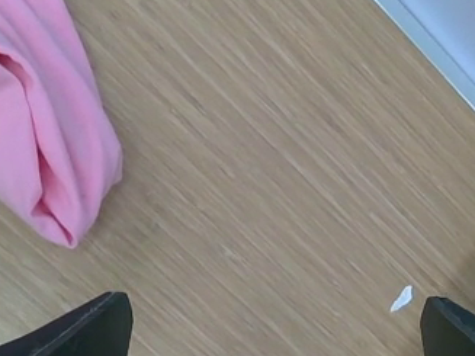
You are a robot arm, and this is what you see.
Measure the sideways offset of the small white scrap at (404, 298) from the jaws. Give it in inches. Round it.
The arm's lateral step to align the jaws with the small white scrap at (404, 298) is 4 in to the right.

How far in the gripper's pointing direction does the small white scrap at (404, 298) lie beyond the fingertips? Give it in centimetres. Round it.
The remaining forward travel before the fingers are even with the small white scrap at (404, 298) is 18 cm.

